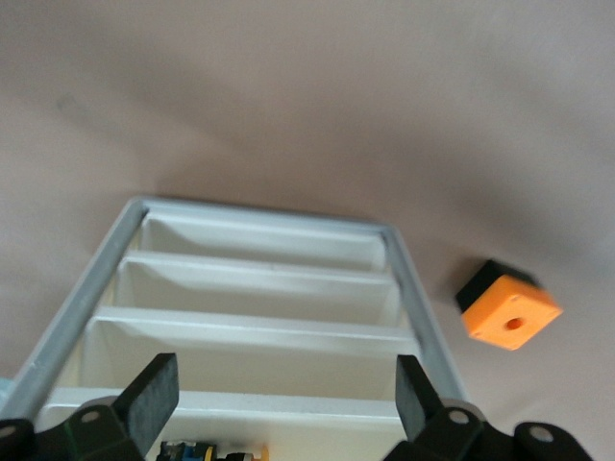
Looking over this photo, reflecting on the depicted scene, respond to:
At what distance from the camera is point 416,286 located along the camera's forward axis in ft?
1.13

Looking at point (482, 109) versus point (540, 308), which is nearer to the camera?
point (482, 109)

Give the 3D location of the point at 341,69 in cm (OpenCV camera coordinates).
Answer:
(2.7, -14.4, 32.4)

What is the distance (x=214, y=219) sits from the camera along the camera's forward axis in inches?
15.15

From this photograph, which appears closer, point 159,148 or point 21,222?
point 159,148

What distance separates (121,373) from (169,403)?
0.622 ft

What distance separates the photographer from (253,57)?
0.32 metres

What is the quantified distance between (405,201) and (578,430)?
641 millimetres

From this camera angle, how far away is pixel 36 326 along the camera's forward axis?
20.10 inches

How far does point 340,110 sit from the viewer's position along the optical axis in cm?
34.6

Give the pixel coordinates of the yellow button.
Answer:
(266, 455)

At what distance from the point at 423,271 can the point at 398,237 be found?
0.282ft

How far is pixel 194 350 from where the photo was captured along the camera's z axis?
0.29 m

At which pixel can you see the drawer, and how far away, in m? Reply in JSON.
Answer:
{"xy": [239, 409], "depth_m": 0.237}

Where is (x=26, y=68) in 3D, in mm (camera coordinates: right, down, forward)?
(-247, -144, 321)

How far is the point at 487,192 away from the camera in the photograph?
39.8 centimetres

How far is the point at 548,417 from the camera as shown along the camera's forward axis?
0.67 m

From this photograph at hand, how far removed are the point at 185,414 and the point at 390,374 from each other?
16.8cm

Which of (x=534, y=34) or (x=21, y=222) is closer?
(x=534, y=34)
